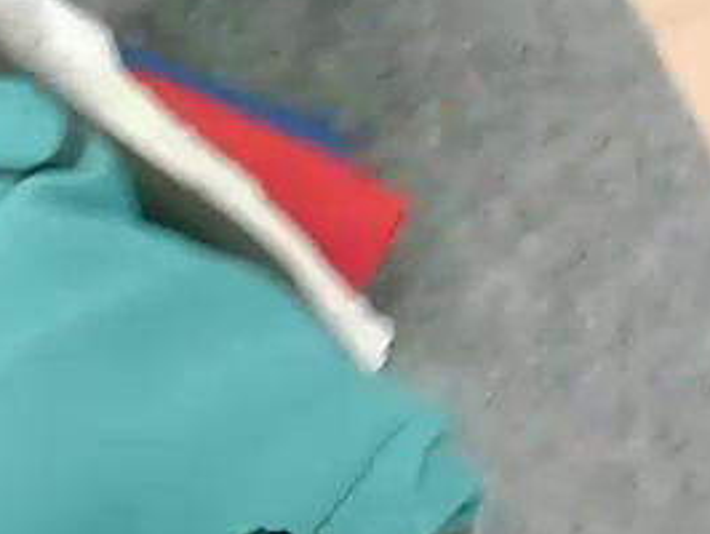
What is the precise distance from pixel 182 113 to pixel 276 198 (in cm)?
2.2

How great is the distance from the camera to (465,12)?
28.2 cm

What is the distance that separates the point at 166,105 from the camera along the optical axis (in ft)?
0.706

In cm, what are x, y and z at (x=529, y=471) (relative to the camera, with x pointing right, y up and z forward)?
(4.0, -4.6, 27.0)

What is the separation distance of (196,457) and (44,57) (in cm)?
7.0

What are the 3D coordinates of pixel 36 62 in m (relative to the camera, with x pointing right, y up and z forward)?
(-0.048, 0.031, 0.187)

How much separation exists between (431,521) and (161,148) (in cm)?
7.1

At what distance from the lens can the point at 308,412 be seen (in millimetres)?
162

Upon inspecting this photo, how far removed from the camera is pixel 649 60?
29.4 centimetres

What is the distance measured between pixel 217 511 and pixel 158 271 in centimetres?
3.3

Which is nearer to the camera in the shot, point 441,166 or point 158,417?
point 158,417

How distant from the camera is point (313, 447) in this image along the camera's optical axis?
6.31 inches

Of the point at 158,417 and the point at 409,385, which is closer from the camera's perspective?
the point at 158,417

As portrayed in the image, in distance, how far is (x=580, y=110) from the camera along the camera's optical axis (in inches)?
11.31

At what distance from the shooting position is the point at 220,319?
0.534 feet

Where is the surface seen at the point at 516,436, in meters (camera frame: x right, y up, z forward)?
(0.037, -0.038, 0.270)

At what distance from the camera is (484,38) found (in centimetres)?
28.3

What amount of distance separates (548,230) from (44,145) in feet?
0.474

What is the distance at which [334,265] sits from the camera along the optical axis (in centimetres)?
21.6

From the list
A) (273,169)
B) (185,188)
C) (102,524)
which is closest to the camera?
(102,524)

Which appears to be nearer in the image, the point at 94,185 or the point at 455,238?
the point at 94,185

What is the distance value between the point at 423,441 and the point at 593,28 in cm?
15.8

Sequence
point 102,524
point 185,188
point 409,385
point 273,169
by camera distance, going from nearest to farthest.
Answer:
point 102,524 → point 185,188 → point 273,169 → point 409,385
